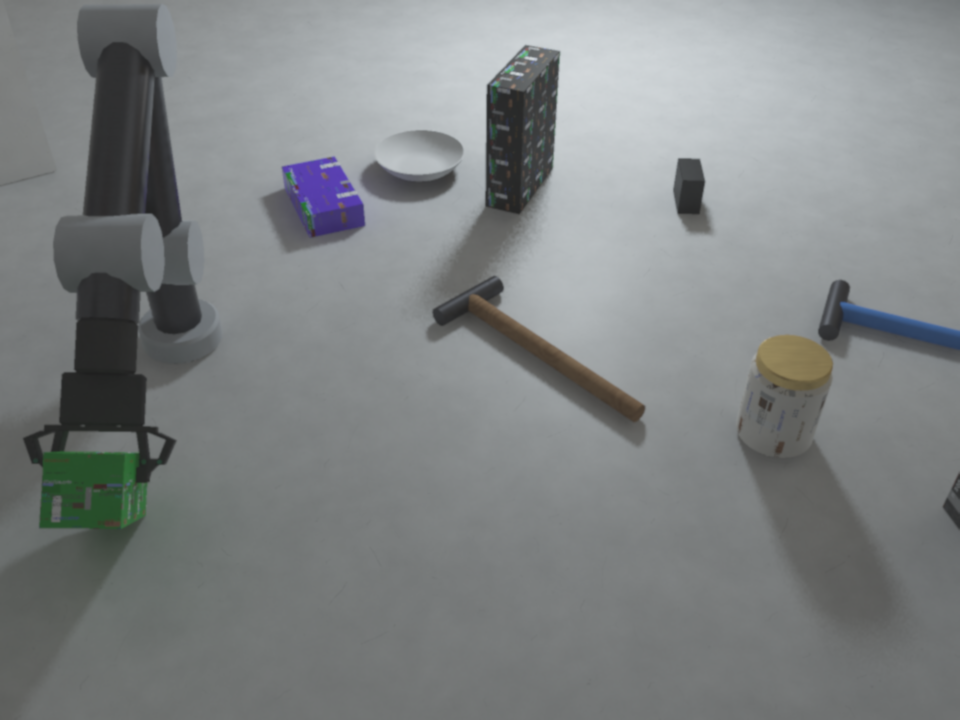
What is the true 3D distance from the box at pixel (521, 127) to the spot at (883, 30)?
The 3D distance between the box at pixel (521, 127) and the spot at (883, 30) comes to 111 cm.
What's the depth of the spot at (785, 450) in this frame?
In camera coordinates, the spot at (785, 450) has a depth of 112 cm.
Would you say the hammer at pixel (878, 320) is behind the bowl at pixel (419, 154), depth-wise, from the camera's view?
No.
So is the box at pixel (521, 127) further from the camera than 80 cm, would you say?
Yes.
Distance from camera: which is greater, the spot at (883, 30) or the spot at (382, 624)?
Of the two, the spot at (883, 30) and the spot at (382, 624), the farther is the spot at (883, 30).
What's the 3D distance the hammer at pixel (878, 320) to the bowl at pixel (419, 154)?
The hammer at pixel (878, 320) and the bowl at pixel (419, 154) are 79 cm apart.
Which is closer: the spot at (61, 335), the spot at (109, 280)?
Between the spot at (61, 335) and the spot at (109, 280), the one that comes first in depth is the spot at (109, 280).
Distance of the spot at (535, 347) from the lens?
Looking through the camera, the spot at (535, 347) is about 125 cm away.
